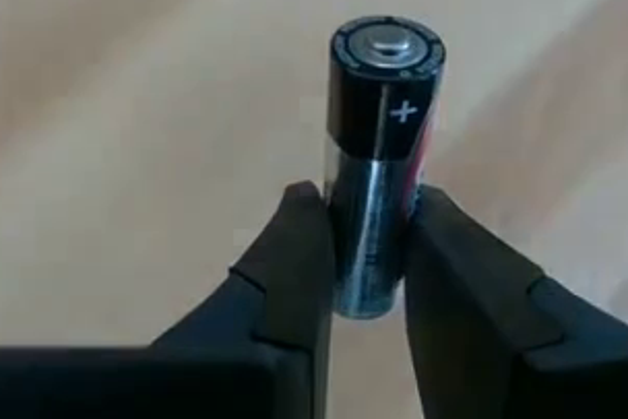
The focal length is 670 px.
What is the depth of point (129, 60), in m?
0.191
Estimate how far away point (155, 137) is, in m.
0.197
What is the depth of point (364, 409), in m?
0.231
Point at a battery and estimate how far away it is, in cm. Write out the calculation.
Position in the image: (389, 54)
Edges: (328, 165), (421, 170)
Apparent size = sqrt((421 - 328)^2 + (170 - 165)^2) = 93 px
True size ≈ 1.2 cm
Depth = focal length * true size / apparent size = 670 * 1.2 / 93 = 8.6 cm
